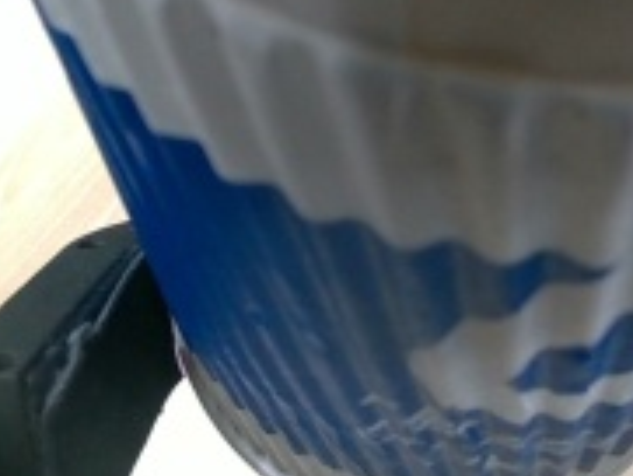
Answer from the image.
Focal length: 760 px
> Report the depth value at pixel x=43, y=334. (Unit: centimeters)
Somewhere near 7.3 cm.
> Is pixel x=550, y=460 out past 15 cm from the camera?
No
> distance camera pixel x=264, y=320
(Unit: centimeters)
The depth is 6.1 cm.
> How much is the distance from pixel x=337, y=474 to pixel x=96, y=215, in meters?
Looks like 0.378 m.
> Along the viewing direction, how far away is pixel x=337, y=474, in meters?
Somewhere near 0.078 m.
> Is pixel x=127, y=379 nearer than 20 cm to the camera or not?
Yes
